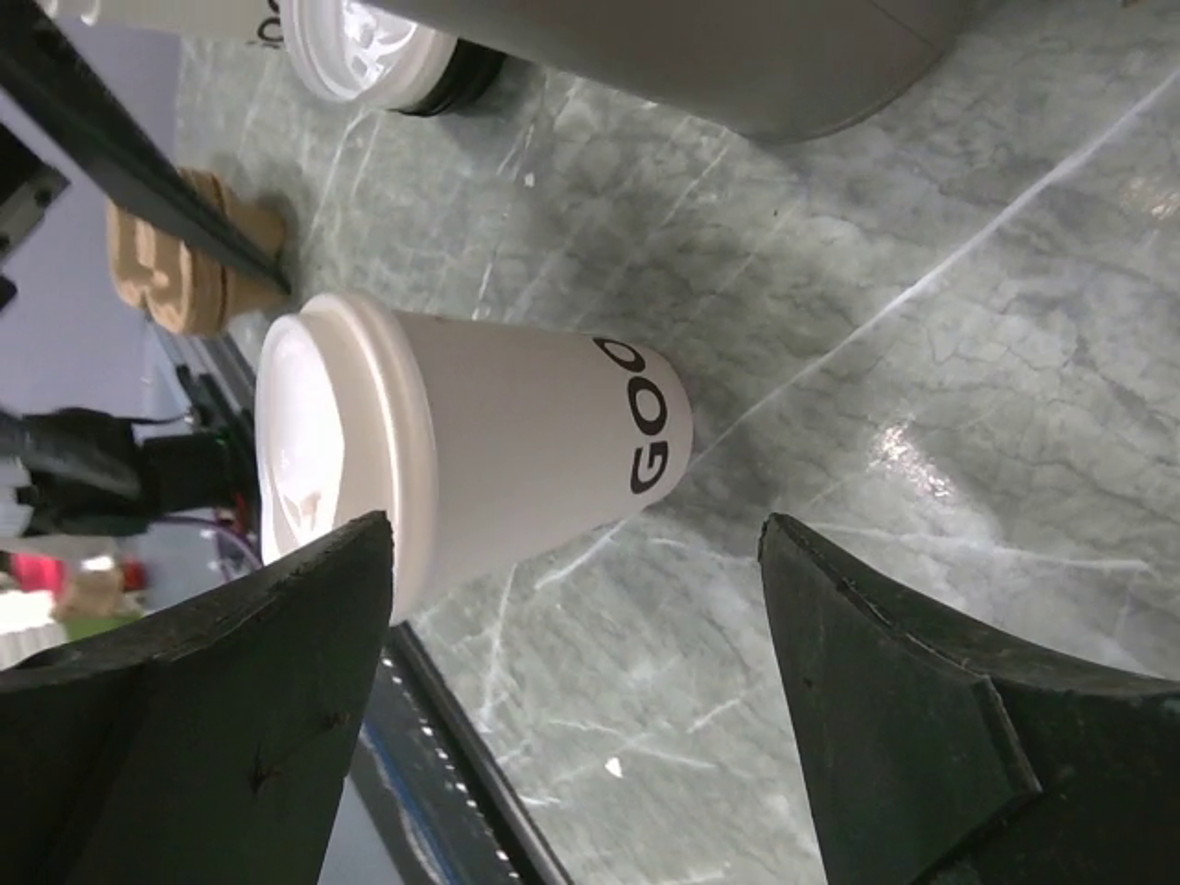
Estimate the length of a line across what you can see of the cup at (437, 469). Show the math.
True size ≈ 12.1 cm
Edges: (256, 439), (647, 505)
Size in the image = √((647 - 256)² + (505 - 439)²) = 397 px
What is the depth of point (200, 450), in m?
0.561
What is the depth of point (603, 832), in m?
0.306
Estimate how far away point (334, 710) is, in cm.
11.5
